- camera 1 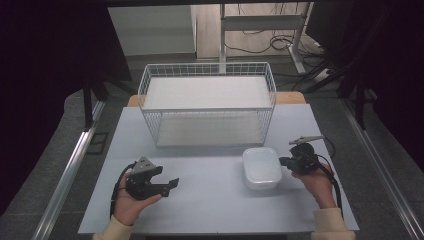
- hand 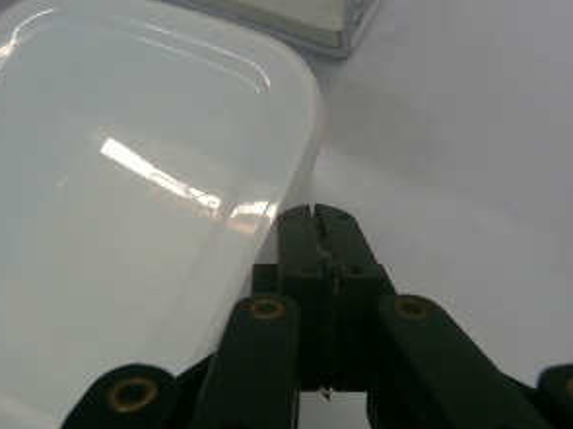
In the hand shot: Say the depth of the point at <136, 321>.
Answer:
0.157 meters.
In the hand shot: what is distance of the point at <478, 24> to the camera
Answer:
0.192 meters.
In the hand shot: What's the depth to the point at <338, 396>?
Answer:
0.146 meters.
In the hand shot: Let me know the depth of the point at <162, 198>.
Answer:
0.172 meters.
